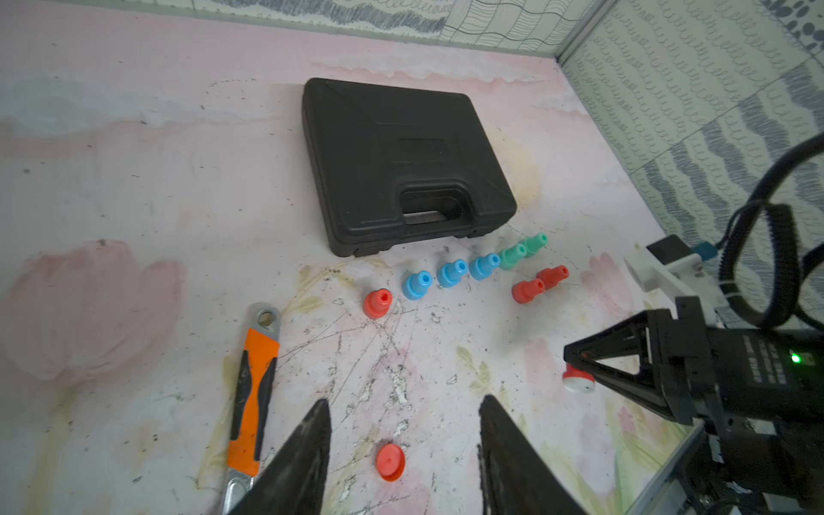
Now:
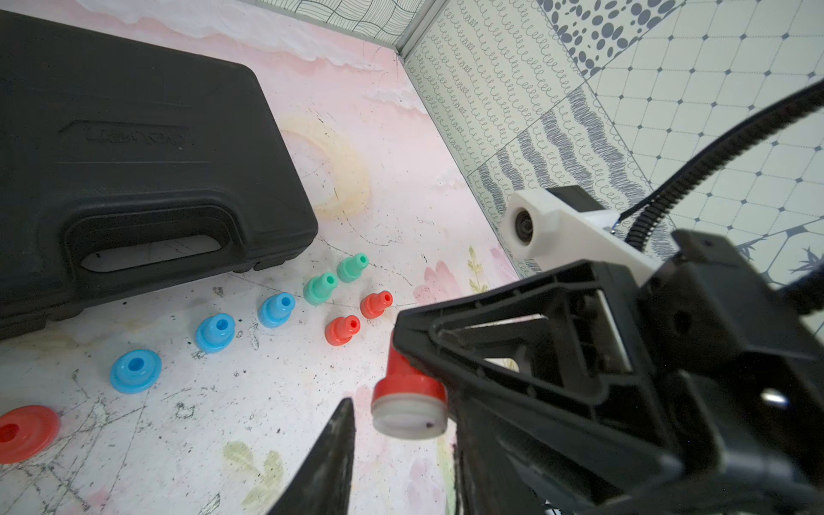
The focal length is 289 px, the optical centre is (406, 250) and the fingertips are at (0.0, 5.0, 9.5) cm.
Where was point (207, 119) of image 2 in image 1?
[451, 133]
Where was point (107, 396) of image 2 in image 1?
[401, 298]
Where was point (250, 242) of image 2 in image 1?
[479, 215]
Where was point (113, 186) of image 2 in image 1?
[416, 175]
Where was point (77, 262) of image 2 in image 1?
[399, 217]
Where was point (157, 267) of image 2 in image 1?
[426, 225]
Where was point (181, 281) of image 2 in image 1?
[432, 237]
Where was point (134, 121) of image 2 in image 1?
[420, 137]
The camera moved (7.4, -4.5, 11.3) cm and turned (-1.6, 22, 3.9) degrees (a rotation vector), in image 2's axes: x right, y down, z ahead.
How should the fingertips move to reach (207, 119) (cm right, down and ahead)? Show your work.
Same point in image 1: (451, 133)
Lens distortion: small
Without the rotation = (451, 133) rotated by (1.6, -22, -3.9) degrees = (330, 122)
Parallax in x = 330 - 207 = 123 px
Pixels from centre = 330 - 406 = -76 px
Depth = (focal length * move right - pixels from centre * move ahead) / parallax = (289 * 7.4 - (-76) * 11.3) / 123 = (2138.6 - (-858.8)) / 123 = 2997.4 / 123 = 24.4 cm
Right of the camera ≈ -16.8 cm
Down from the camera ≈ -10.4 cm
Offset = (right, down, depth) - fingertips = (-16.8, -10.4, 24.4) - (0.0, 5.0, 9.5) = (-16.8, -15.4, 14.9) cm
Between the fingers? no
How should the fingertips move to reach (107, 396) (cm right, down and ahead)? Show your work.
Same point in image 1: (401, 298)
Lens distortion: small
Without the rotation = (401, 298) rotated by (1.6, -22, -3.9) degrees = (287, 298)
Parallax in x = 287 - 107 = 180 px
Pixels from centre = 287 - 406 = -119 px
Depth = (focal length * move right - pixels from centre * move ahead) / parallax = (289 * 7.4 - (-119) * 11.3) / 180 = (2138.6 - (-1344.7)) / 180 = 3483.3 / 180 = 19.4 cm
Right of the camera ≈ -20.1 cm
Down from the camera ≈ 9.2 cm
Offset = (right, down, depth) - fingertips = (-20.1, 9.2, 19.4) - (0.0, 5.0, 9.5) = (-20.1, 4.2, 9.9) cm
Between the fingers? no
